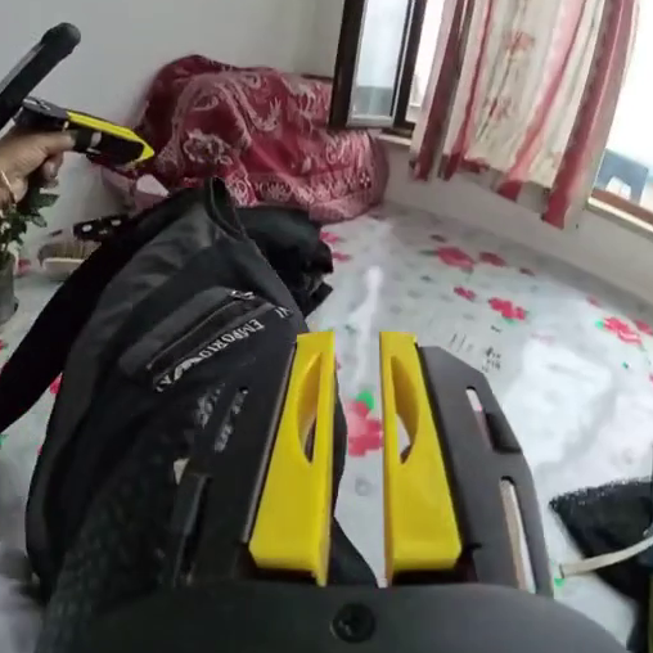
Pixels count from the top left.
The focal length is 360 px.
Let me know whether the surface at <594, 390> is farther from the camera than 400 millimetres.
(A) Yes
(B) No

(A)

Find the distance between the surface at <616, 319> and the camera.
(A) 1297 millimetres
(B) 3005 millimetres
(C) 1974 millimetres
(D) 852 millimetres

(A)

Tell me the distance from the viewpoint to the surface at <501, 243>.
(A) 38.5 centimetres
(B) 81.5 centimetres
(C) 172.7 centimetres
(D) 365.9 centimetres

(C)

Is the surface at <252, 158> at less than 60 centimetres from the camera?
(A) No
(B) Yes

(A)

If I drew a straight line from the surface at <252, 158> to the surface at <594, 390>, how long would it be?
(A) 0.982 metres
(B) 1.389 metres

(B)

